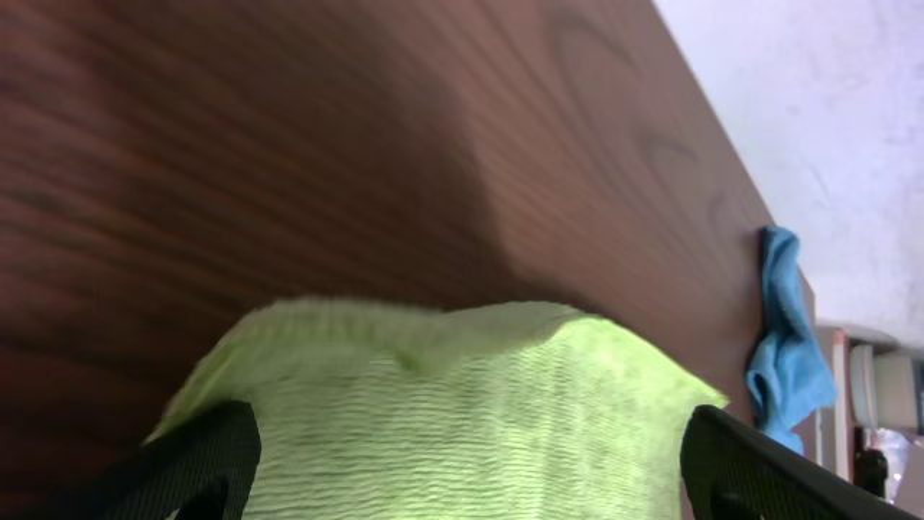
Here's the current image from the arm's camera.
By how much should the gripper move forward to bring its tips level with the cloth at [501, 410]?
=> 5.9 cm
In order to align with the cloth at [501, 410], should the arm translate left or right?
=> right
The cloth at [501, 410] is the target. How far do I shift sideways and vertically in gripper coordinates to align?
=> right 1.4 cm, down 5.3 cm
